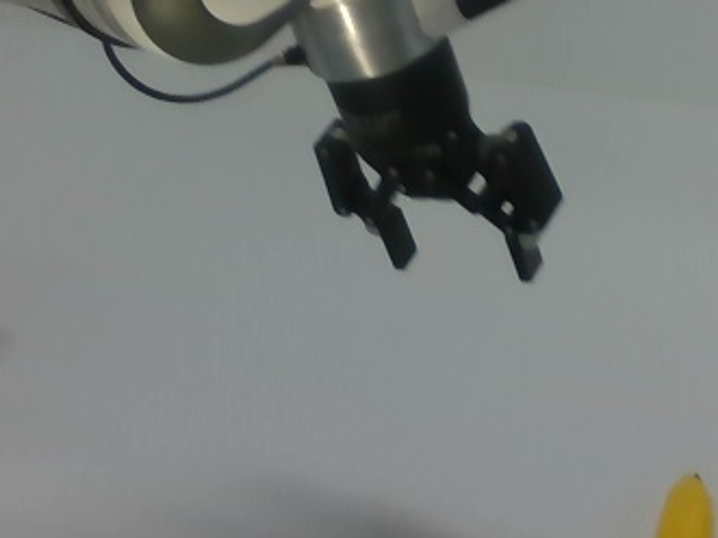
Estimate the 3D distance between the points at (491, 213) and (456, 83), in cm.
8.2
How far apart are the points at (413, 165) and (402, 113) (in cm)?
6.0
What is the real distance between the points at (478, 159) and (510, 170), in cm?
2.3
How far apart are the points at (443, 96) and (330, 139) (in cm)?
10.1
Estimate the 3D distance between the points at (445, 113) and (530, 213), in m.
0.08
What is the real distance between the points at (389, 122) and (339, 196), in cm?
11.2
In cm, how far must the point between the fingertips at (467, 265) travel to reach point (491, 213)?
6.9
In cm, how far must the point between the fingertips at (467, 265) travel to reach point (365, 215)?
7.1
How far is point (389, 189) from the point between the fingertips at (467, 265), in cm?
7.8
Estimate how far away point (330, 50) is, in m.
0.70
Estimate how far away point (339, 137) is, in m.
0.81
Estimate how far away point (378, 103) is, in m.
0.72
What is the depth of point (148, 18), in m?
0.61
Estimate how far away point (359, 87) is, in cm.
72.5
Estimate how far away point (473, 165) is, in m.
0.75
